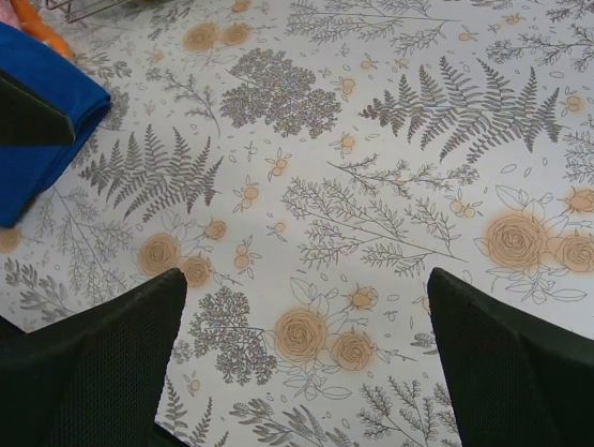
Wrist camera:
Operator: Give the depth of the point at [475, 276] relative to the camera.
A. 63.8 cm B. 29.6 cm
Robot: B. 29.6 cm
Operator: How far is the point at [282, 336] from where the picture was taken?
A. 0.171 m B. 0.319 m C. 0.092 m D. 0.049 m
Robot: B. 0.319 m
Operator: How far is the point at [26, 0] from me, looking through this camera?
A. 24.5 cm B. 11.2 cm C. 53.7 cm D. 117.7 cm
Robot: C. 53.7 cm
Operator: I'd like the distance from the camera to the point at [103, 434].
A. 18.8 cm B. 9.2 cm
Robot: B. 9.2 cm
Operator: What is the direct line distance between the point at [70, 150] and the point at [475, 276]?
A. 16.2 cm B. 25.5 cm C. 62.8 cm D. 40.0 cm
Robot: D. 40.0 cm
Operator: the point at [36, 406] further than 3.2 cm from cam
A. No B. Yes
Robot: B. Yes
